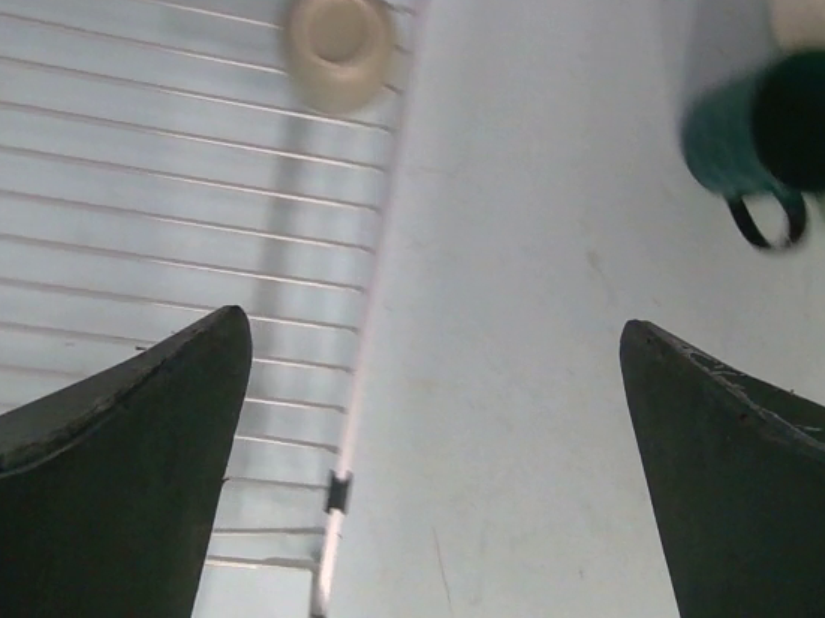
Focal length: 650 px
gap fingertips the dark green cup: 0.407 metres
